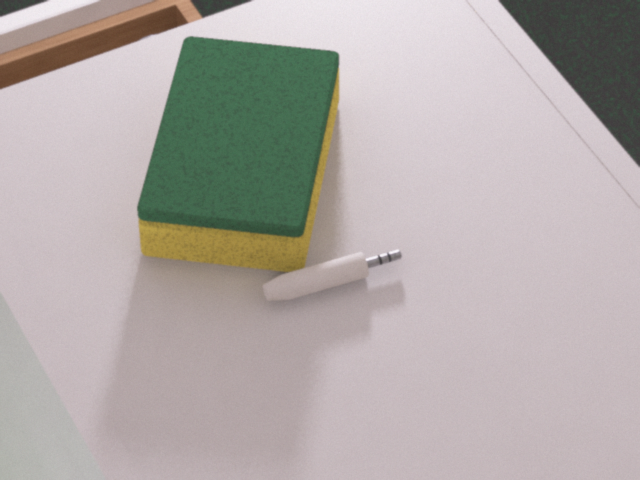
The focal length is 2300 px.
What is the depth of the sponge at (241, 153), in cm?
83.9
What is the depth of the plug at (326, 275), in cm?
84.8
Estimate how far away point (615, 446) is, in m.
0.77
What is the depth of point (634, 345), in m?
0.80
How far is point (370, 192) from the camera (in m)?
0.85
